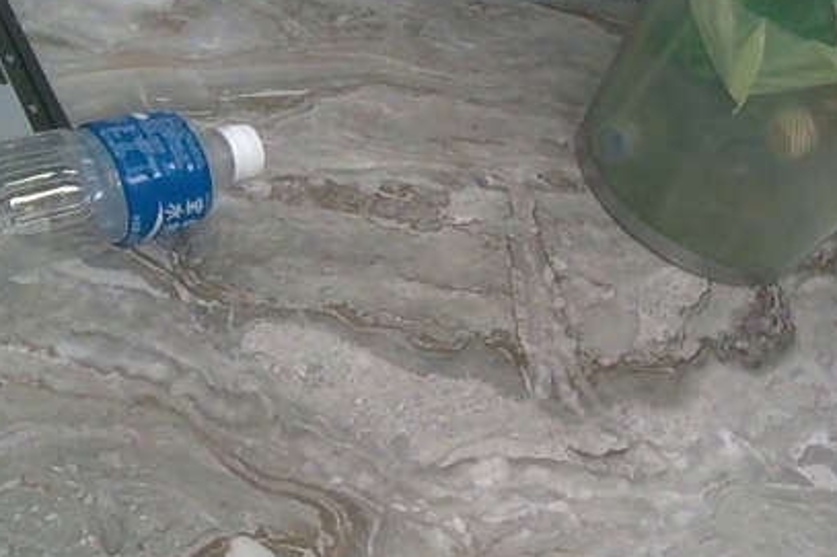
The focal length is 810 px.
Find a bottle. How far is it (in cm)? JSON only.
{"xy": [21, 204], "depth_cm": 36.1}
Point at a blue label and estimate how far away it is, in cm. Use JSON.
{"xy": [163, 167], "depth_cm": 40.0}
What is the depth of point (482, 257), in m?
0.53
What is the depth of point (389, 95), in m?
0.60
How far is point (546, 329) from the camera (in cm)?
51.0
